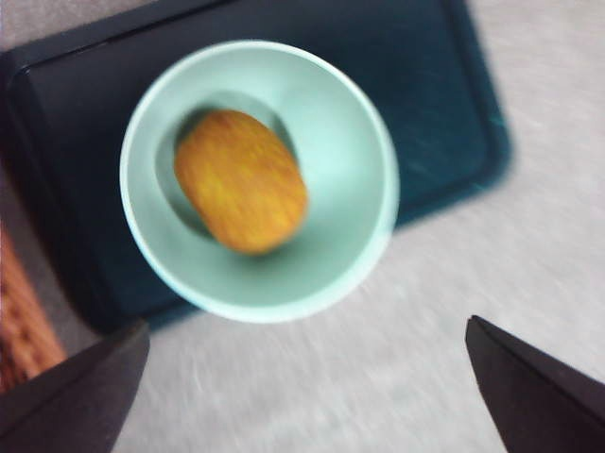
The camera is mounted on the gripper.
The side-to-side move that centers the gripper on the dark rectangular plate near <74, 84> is 125 millimeters left.
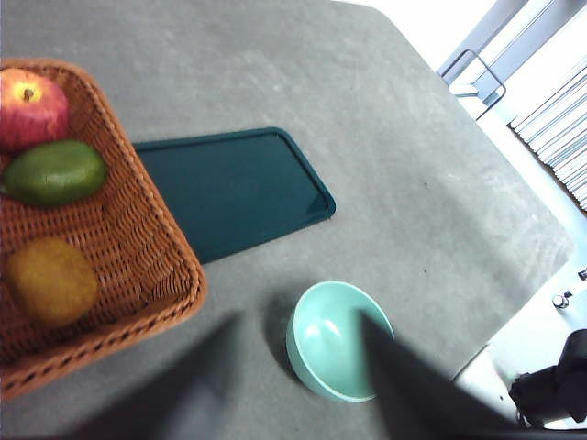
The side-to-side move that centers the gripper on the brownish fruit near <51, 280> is 183 millimeters left.
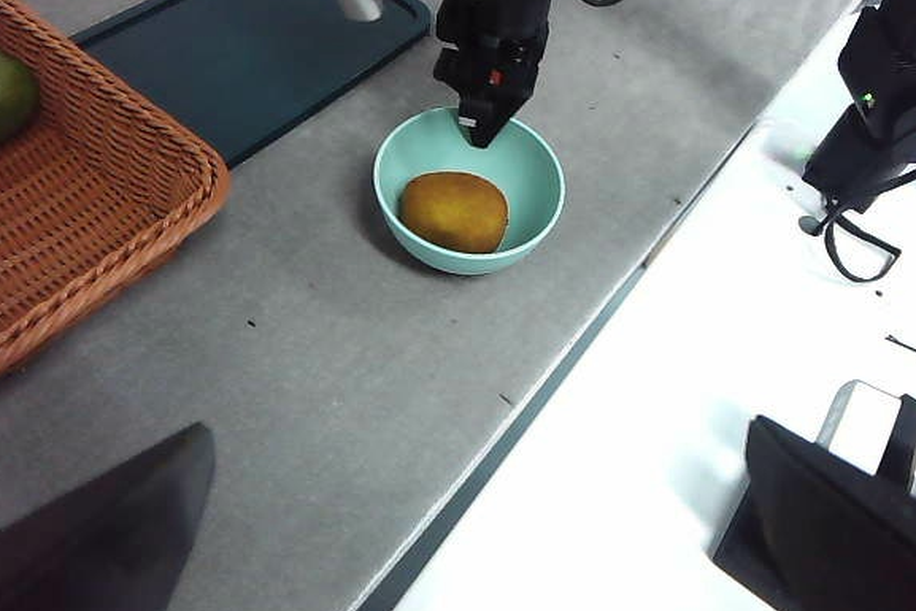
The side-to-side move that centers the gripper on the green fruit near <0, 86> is 284 millimeters left.
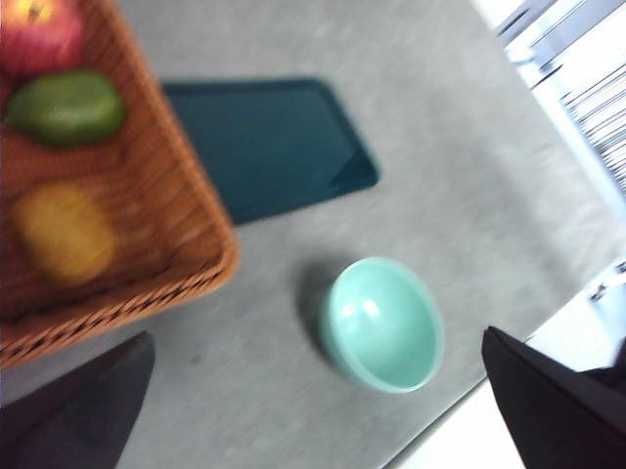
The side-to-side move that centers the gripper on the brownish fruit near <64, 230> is 164 millimeters left.
